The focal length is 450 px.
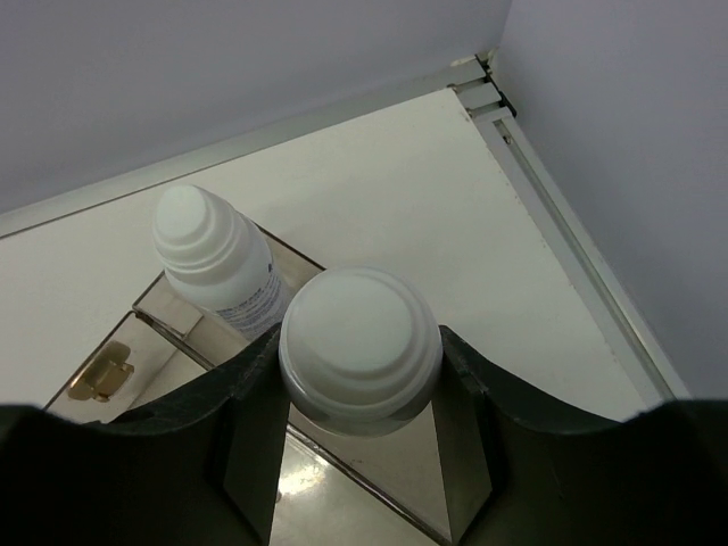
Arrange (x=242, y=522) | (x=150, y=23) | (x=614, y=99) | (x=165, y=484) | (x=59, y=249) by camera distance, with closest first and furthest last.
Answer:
(x=165, y=484) → (x=242, y=522) → (x=150, y=23) → (x=614, y=99) → (x=59, y=249)

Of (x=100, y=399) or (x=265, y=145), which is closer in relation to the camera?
(x=100, y=399)

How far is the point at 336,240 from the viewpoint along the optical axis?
1.060 feet

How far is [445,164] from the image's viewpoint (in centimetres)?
34.5

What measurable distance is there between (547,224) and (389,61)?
18.7cm

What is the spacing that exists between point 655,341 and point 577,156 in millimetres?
148

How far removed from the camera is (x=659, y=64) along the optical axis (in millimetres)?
256

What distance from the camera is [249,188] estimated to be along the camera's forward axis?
34.3 cm

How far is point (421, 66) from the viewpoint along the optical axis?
1.290 feet

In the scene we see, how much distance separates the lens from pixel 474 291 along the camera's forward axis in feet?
1.00

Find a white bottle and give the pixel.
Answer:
(361,341)

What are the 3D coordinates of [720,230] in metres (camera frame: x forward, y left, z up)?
(0.255, -0.208, 0.024)

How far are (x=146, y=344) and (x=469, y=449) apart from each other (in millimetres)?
230

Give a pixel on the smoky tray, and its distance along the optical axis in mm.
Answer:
(297, 493), 261 mm

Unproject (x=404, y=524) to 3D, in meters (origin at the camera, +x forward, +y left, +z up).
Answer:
(0.252, -0.025, -0.144)

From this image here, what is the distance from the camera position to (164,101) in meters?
0.33

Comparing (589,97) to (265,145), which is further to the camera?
(265,145)

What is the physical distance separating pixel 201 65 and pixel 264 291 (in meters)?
0.21

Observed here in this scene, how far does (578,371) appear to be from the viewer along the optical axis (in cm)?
28.4
